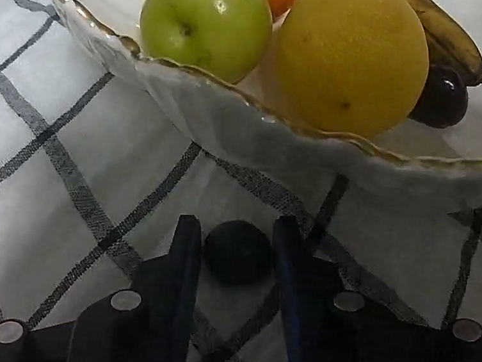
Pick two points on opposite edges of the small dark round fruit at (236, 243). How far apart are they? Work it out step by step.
Real size ~ 2.1 cm
Opposite edges: (234, 219), (241, 286)
Apparent size = sqrt((241 - 234)**2 + (286 - 219)**2) = 67 px
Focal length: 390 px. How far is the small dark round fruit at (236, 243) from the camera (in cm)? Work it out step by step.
Distance = focal length * real size / apparent size = 390 * 2.1 / 67 = 12.2 cm
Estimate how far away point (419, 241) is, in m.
0.13
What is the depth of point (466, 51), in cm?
14.3
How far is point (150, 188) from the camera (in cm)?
13.9
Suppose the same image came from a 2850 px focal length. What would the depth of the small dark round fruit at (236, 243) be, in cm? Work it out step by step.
Distance = focal length * real size / apparent size = 2850 * 2.1 / 67 = 89.3 cm
